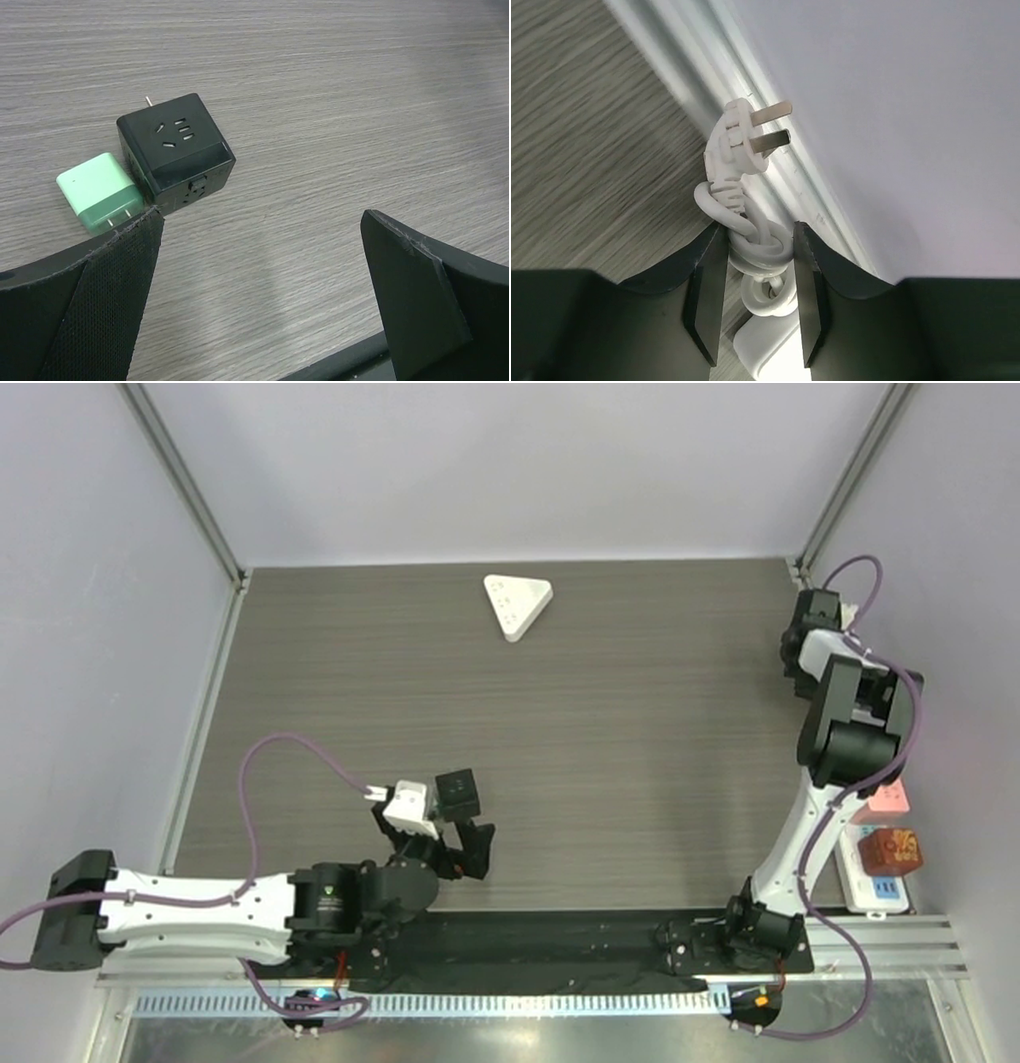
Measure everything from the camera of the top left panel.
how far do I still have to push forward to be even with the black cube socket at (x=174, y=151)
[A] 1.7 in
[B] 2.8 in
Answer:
[B] 2.8 in
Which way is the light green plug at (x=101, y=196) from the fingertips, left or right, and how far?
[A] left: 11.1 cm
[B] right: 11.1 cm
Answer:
[A] left: 11.1 cm
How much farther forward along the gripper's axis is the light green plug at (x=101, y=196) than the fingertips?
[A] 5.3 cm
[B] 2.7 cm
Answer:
[A] 5.3 cm
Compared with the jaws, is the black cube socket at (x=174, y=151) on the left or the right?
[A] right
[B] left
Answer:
[B] left
